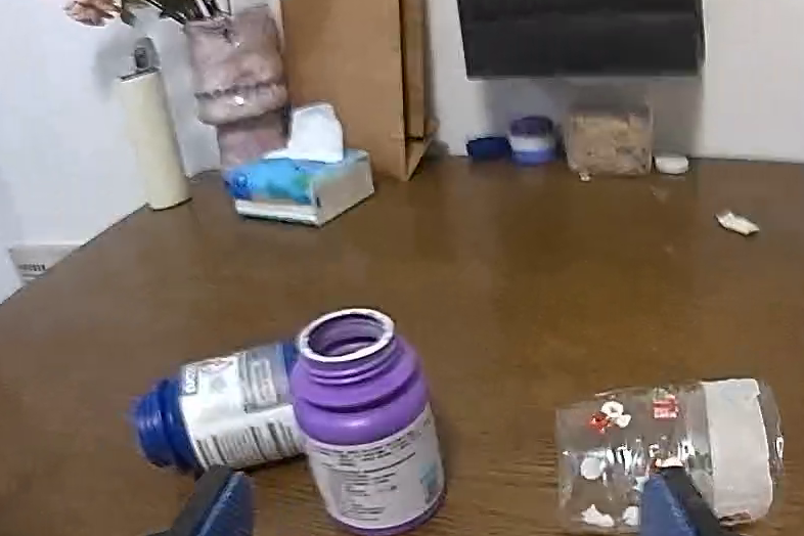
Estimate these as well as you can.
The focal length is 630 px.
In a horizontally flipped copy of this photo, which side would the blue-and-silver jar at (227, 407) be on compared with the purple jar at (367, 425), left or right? Right
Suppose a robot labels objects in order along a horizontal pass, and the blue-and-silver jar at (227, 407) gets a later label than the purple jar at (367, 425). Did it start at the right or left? Right
